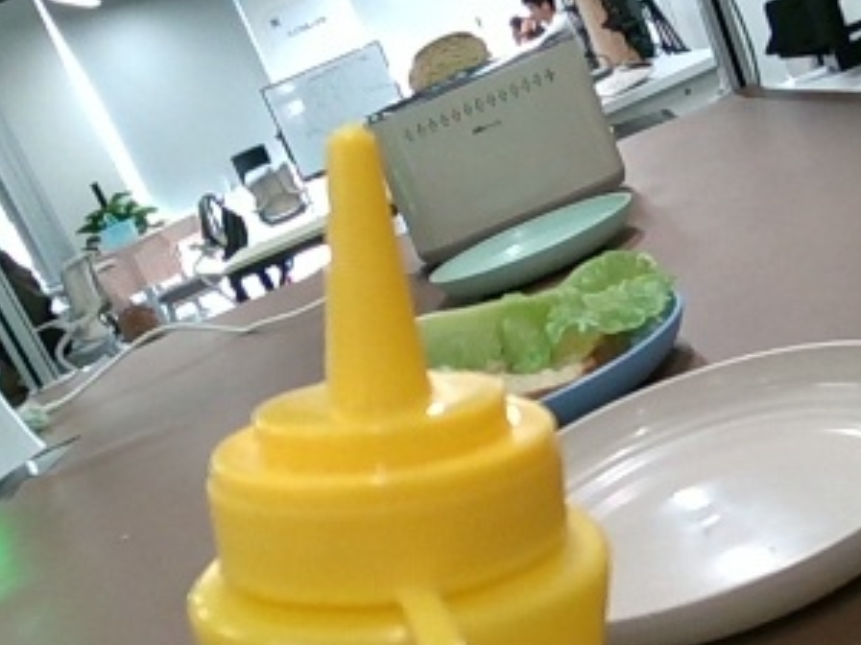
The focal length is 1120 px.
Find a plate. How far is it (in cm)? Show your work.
Pixel: (554, 240)
Edges: (442, 287), (625, 209)
Size in the image = √((625 − 442)² + (287 − 209)²) = 199 px
Physical size ≈ 17.3 cm
Depth = focal length × physical size / size in the image = 1120 × 17.3 / 199 = 97.4 cm
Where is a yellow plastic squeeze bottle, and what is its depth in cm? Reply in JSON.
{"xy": [393, 479], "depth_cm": 9.7}
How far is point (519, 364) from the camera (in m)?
0.62
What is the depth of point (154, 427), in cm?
103.8
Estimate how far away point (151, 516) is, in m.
0.75
